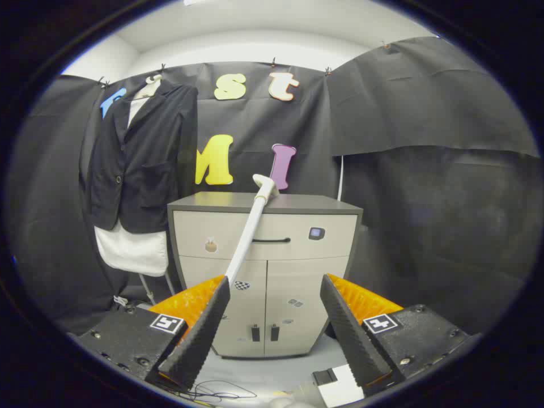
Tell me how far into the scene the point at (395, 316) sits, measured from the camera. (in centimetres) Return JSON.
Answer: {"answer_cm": 6.3}
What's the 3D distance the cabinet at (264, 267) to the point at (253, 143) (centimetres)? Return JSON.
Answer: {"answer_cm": 75.2}
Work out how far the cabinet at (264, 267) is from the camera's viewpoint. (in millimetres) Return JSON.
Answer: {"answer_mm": 492}
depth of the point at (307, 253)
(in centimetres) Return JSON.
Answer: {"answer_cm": 49.3}
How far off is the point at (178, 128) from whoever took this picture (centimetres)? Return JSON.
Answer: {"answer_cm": 48.5}
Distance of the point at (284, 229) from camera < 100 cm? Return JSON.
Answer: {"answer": true}
